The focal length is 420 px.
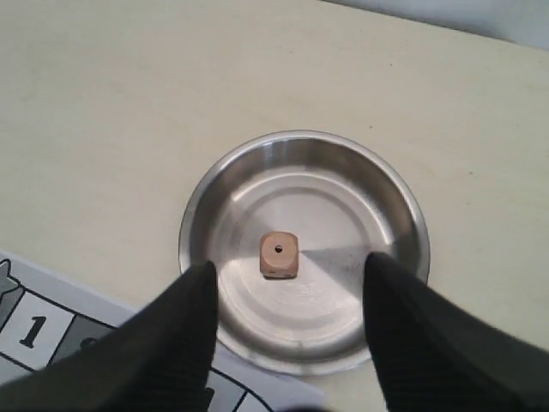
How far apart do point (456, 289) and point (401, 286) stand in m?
0.268

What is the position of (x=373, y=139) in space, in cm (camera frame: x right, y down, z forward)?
(9.1, -4.5, 38.5)

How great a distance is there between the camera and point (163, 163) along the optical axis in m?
0.376

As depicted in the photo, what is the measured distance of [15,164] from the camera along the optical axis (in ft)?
1.232

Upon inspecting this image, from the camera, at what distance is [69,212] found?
35.8 centimetres

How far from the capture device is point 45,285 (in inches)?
13.13

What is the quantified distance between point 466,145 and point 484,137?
19mm

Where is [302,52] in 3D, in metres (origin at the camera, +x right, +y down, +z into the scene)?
(0.029, -0.137, 0.425)

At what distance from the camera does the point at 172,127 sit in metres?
0.390

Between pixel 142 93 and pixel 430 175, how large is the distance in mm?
276

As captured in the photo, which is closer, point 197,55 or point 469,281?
point 469,281

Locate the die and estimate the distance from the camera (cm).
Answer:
(278,255), 30.8 cm

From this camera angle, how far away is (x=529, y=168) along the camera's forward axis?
371 mm

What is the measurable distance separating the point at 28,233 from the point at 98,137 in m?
0.099

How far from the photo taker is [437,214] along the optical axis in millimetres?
355

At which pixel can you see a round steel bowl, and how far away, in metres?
(343, 339), 0.312 metres

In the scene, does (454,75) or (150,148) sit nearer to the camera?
(150,148)

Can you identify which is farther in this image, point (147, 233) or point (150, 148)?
point (150, 148)

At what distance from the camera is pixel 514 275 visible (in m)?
0.334
